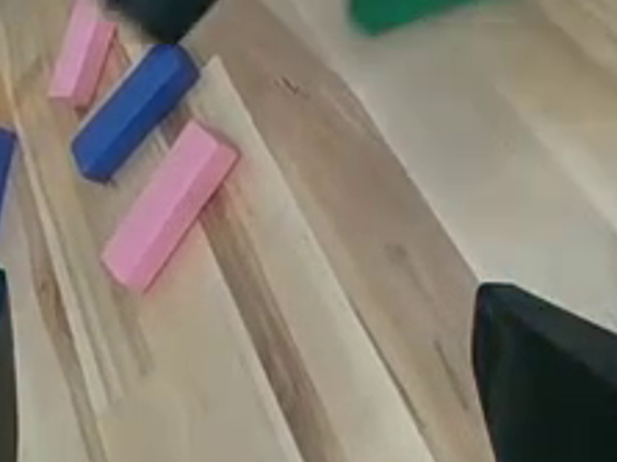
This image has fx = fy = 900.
> Between the surface at (516, 457) and the surface at (159, 391), which is at greater depth? Tell me briefly.
The surface at (159, 391) is farther.
> Which has the lower depth value, the surface at (615, 308) or the surface at (408, 95)? Tell me briefly.
The surface at (615, 308) is the nearer one.
> Estimate the real-world distance between the surface at (208, 258) and the surface at (159, 391). (in millimeters) Tell me briefly.
About 59 mm, straight-line.
> What is the depth value of the surface at (67, 394)? (in millimeters) Tell me briefly.
The depth is 408 mm.
> Quick one: the surface at (208, 258) or the surface at (444, 369), which is farther out from the camera? Tell me briefly.
That's the surface at (208, 258).
